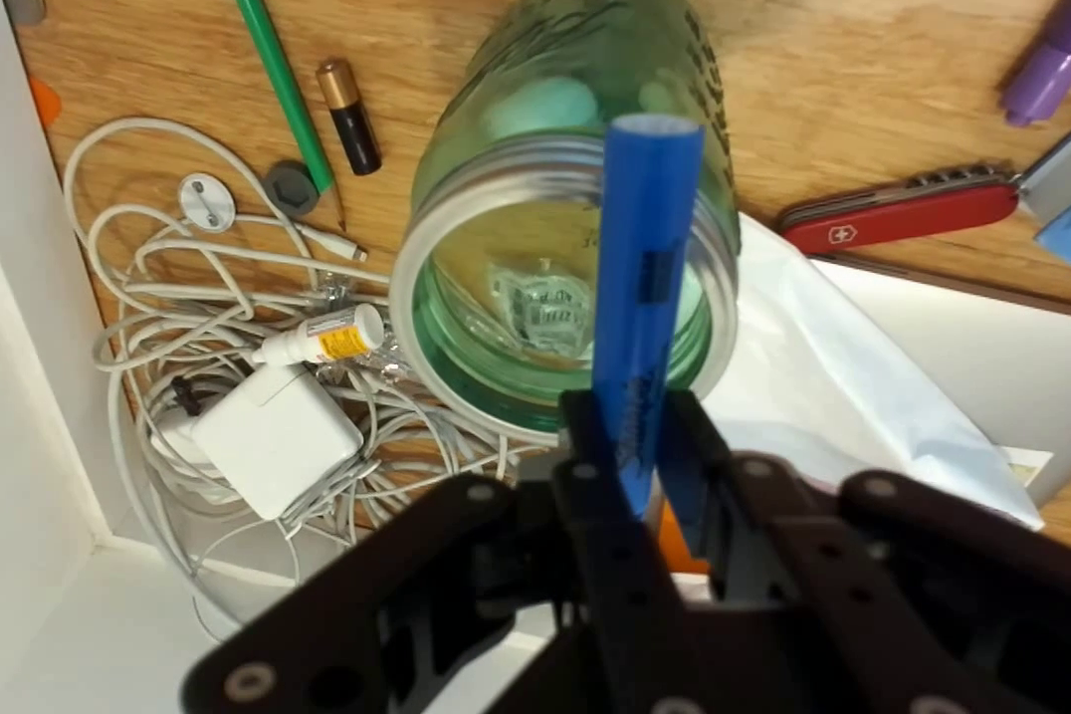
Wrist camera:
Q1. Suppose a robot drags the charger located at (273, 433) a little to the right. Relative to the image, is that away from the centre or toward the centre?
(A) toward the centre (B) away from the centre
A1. A

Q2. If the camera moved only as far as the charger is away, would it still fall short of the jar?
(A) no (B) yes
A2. A

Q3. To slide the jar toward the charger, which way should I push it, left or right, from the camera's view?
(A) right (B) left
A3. B

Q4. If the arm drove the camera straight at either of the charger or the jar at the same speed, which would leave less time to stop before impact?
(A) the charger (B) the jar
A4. B

